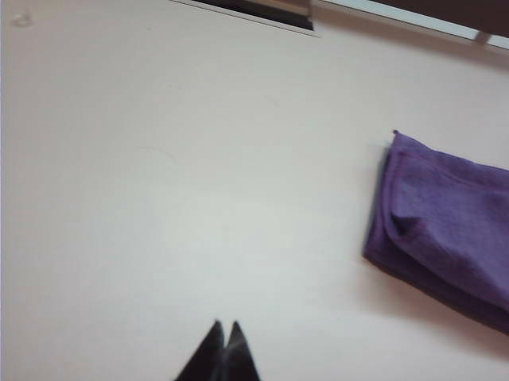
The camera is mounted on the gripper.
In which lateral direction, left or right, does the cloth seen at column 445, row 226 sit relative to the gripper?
Right.
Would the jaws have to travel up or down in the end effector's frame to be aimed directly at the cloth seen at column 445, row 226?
Down.
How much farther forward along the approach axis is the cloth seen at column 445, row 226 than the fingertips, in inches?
Approx. 6.3 in.
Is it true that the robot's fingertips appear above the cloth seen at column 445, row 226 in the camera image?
No.
